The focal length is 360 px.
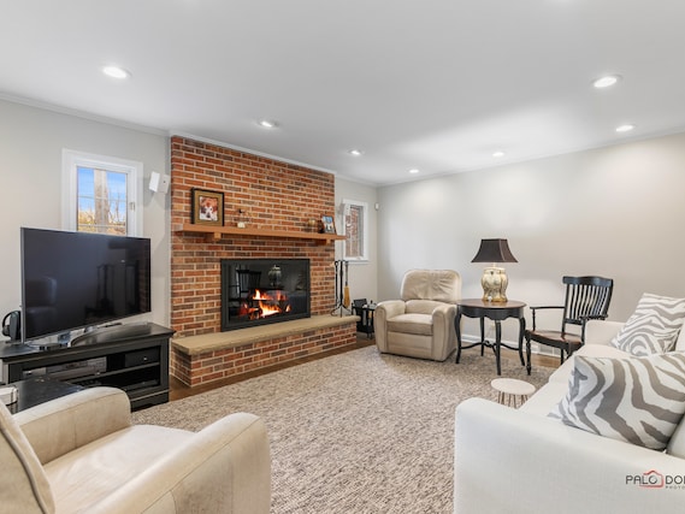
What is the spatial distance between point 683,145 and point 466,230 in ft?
7.34

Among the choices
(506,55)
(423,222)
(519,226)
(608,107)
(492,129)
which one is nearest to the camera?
(506,55)

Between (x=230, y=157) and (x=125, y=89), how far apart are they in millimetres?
1347

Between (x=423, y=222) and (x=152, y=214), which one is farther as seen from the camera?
(x=423, y=222)

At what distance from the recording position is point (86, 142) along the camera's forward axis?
3.09 m

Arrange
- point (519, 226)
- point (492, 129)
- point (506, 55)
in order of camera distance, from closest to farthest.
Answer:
point (506, 55) → point (492, 129) → point (519, 226)

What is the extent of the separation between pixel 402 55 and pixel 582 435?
205 centimetres

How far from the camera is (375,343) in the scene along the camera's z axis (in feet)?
15.6

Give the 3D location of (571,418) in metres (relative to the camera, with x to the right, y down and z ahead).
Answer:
(0.72, 0.50, 1.10)

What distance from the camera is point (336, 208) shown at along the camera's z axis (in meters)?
5.27

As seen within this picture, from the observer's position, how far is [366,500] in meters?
1.66

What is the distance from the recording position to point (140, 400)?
9.02 ft

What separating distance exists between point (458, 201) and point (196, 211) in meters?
3.24

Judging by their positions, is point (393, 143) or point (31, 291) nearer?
point (31, 291)

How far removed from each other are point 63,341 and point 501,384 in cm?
288

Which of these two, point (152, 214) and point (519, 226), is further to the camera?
point (519, 226)

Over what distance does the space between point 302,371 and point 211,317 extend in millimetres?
1093

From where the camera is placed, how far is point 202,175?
3.70 metres

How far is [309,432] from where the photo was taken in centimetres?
230

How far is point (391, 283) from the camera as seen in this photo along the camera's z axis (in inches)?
221

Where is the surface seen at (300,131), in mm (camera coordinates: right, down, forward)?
(-395, -1188, 3444)

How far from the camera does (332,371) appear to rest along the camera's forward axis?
3.54 meters

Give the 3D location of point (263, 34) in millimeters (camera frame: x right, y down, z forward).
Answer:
(-423, -1194, 1954)
